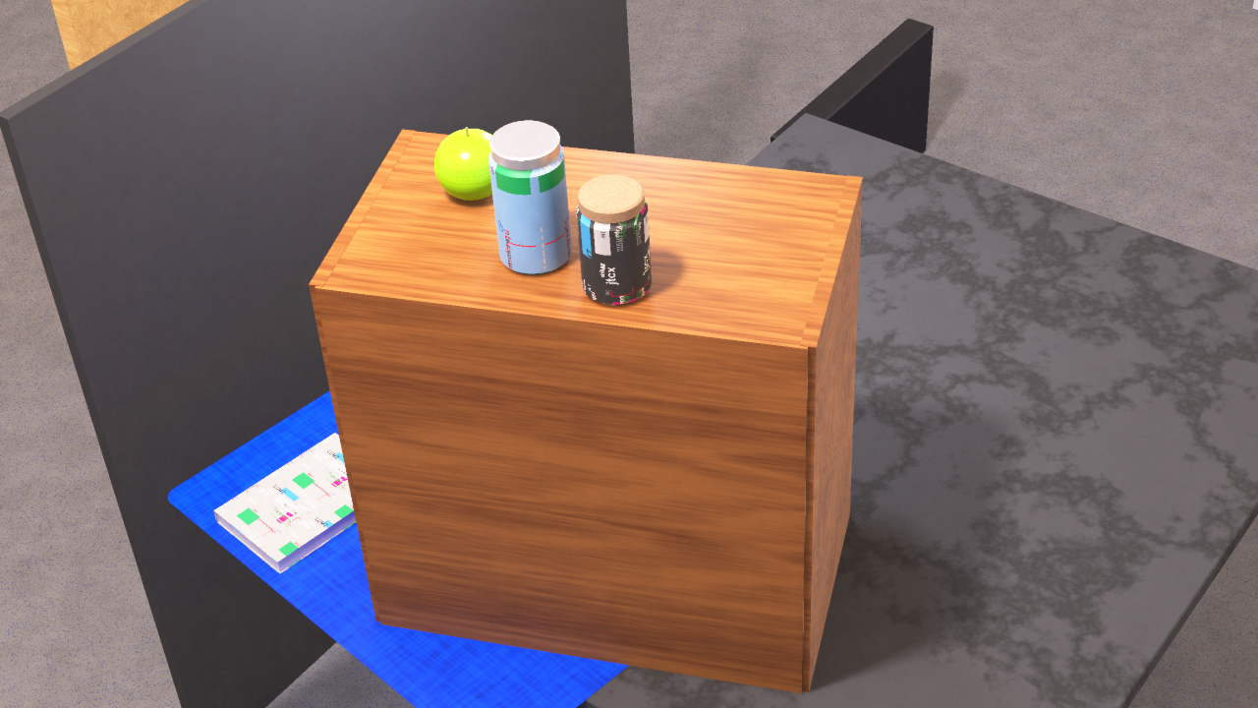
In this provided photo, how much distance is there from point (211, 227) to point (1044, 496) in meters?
1.122

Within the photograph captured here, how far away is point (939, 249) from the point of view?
2.699m

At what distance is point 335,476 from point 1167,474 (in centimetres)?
102.8

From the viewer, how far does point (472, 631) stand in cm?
217.4

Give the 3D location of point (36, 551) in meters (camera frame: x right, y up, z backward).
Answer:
(-1.023, -0.340, -3.282)

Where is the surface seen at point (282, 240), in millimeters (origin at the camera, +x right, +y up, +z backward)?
(-478, 157, -2621)

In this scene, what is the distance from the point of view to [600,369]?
1860 millimetres

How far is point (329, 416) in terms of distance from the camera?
2.489m

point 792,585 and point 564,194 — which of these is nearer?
point 564,194

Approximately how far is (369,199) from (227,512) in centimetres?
53.7

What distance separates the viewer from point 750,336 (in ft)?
5.890

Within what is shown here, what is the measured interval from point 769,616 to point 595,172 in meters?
0.508

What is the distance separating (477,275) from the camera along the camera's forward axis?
188.7 centimetres

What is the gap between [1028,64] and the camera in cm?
431.2

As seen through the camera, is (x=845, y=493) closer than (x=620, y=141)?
Yes

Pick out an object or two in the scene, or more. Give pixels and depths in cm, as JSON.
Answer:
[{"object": "jar", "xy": [613, 239], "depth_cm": 178.2}]

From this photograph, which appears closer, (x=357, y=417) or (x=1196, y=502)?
(x=357, y=417)

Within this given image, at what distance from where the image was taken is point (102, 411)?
2.454 meters
